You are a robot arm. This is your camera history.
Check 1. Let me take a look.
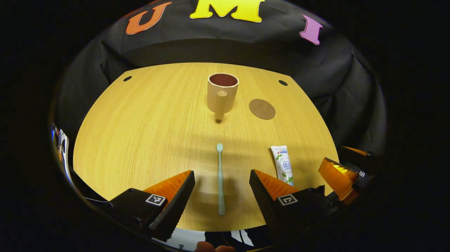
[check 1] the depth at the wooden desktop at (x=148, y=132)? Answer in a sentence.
Along the camera's viewing axis, the wooden desktop at (x=148, y=132) is 23.8 cm out.
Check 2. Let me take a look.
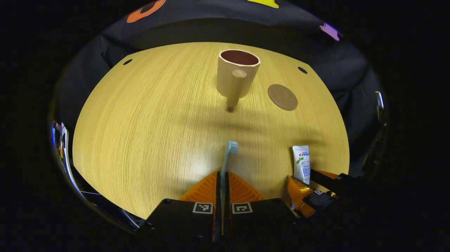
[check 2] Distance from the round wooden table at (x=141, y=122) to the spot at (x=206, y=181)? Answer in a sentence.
The straight-line distance between the spot at (x=206, y=181) and the round wooden table at (x=141, y=122) is 20.4 cm.
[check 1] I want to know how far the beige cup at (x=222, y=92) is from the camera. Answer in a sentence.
From the look of it, the beige cup at (x=222, y=92) is 23.0 cm from the camera.
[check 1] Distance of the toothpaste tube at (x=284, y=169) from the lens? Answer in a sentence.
Relative to the camera, the toothpaste tube at (x=284, y=169) sits at a depth of 20.4 cm.
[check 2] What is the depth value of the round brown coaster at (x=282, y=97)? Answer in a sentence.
The round brown coaster at (x=282, y=97) sits 27.6 cm from the camera.
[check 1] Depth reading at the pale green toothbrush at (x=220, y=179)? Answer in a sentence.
The camera depth at the pale green toothbrush at (x=220, y=179) is 20.1 cm.
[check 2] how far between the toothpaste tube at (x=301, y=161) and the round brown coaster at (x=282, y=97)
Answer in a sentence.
The actual distance between the toothpaste tube at (x=301, y=161) and the round brown coaster at (x=282, y=97) is close to 20.3 cm.
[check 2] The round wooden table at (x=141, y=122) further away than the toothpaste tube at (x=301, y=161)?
Yes.
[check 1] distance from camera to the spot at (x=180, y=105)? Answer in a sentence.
The camera sees the spot at (x=180, y=105) at a depth of 31.2 cm.
